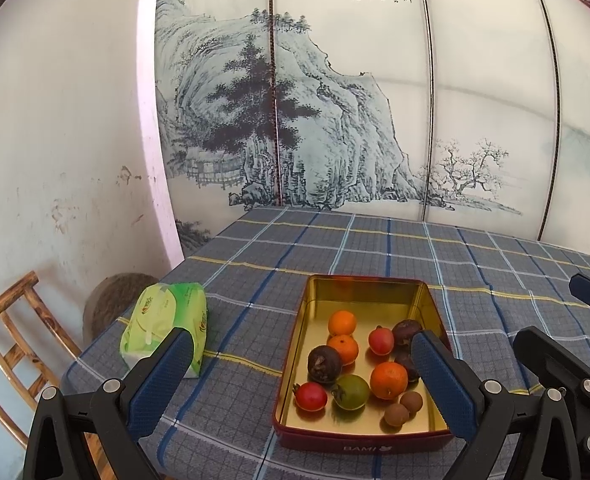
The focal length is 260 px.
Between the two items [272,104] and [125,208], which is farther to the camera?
[125,208]

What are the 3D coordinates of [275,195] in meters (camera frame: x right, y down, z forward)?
(-0.067, -0.155, 0.894)

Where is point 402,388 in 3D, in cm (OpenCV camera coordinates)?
(11.0, 15.0, 21.7)

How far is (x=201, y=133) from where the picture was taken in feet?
2.77

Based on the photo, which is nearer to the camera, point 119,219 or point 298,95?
point 298,95

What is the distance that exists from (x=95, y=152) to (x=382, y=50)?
1.01 metres

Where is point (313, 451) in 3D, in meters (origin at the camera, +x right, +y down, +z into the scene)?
(0.016, 0.194, 0.181)

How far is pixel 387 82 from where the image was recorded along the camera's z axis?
648 mm

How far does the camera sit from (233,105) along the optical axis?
30.50 inches

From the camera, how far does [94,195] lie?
719 mm

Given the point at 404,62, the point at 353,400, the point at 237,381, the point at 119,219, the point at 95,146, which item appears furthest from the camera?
the point at 119,219

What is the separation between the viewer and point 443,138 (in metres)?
0.68

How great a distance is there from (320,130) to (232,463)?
0.82 m

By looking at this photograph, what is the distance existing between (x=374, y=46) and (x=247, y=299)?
78.1 cm

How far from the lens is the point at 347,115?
72.3 cm

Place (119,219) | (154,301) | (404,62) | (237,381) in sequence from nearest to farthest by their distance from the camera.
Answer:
(237,381) < (154,301) < (404,62) < (119,219)

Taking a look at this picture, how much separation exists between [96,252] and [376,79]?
1.11m

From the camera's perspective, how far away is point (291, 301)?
39.8 centimetres

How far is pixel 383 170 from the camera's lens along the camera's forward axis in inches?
30.54

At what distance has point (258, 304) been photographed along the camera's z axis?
0.40m

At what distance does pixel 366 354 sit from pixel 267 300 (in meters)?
0.18

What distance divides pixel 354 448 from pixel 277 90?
34.24 inches

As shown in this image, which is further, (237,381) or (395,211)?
(395,211)
